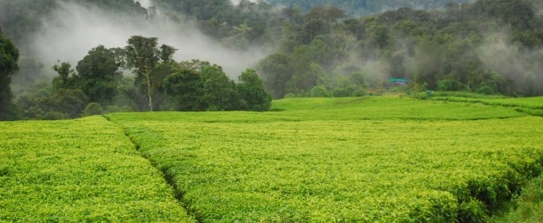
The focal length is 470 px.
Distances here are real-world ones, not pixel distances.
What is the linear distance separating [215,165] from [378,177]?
5.95 m

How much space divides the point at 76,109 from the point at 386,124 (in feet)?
120

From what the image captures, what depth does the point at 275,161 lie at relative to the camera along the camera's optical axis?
1897cm

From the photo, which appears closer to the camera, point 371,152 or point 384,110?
point 371,152

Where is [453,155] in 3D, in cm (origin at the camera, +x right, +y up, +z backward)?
(804, -195, -2094)

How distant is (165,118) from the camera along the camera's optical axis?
35562 mm

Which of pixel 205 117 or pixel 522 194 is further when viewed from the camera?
pixel 205 117

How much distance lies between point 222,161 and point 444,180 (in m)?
8.09

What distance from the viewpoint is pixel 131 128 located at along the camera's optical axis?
85.2ft

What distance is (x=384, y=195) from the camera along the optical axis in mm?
14703

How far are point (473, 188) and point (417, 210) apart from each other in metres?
4.02

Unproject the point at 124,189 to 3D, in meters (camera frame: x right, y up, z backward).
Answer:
(-4.53, -2.39, -14.58)

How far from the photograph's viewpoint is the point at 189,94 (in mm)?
54875

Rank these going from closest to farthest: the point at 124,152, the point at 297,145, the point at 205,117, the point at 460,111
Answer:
the point at 124,152
the point at 297,145
the point at 205,117
the point at 460,111

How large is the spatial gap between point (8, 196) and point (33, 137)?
8.28 meters

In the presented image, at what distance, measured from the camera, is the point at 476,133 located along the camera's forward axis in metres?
29.5

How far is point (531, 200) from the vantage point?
57.2ft

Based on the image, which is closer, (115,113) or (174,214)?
(174,214)

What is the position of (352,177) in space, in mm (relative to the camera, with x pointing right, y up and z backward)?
(2853, -2323, -16609)

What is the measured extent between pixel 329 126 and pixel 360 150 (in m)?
10.6

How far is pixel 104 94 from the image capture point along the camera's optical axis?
191ft

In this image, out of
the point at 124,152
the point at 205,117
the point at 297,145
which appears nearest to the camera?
the point at 124,152

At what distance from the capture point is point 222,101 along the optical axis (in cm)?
5481
